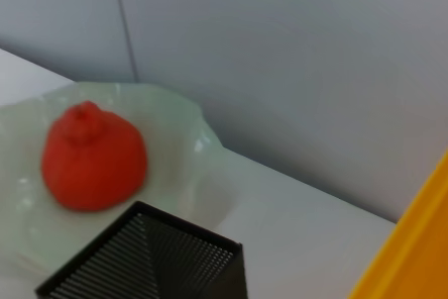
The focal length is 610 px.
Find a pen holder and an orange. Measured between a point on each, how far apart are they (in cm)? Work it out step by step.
Pen holder: at (144, 276), depth ≈ 31.6 cm
Orange: at (94, 155), depth ≈ 46.3 cm
Offset across the image ≈ 8.5 cm
Depth offset = 46.3 − 31.6 = 14.7 cm
Distance = √(offset across the image² + depth offset²) = √(8.5² + 14.7²) = 17.0 cm
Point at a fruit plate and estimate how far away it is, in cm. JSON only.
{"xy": [186, 122], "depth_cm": 53.1}
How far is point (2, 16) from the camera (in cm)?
72.5
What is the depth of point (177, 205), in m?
0.489
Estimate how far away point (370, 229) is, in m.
0.471
